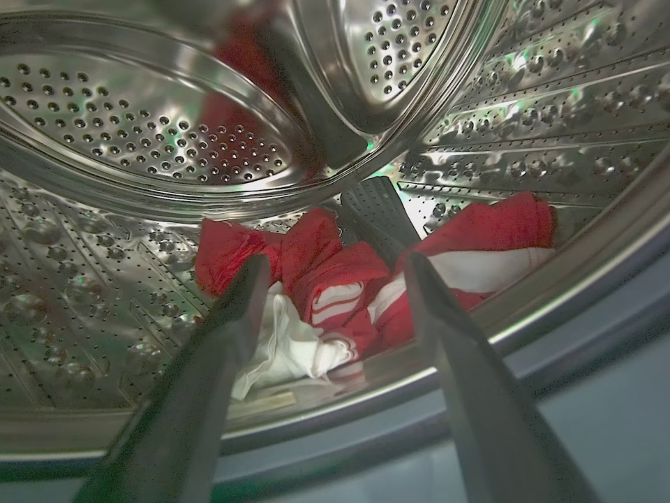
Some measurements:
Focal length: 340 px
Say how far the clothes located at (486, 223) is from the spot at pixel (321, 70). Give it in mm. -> 233 mm
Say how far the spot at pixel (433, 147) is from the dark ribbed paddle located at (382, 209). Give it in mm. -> 94 mm
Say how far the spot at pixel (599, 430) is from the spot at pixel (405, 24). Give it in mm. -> 369 mm
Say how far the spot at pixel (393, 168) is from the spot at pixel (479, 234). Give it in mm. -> 182 mm
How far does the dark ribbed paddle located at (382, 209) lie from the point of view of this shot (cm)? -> 37.1 cm
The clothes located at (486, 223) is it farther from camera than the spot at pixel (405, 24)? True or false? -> false
